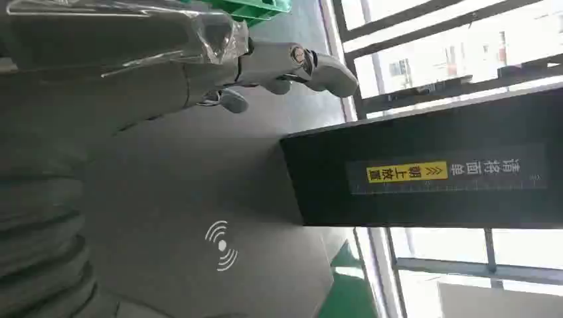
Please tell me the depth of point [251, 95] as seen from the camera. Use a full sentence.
The distance between the lens and point [251, 95] is 406 millimeters.

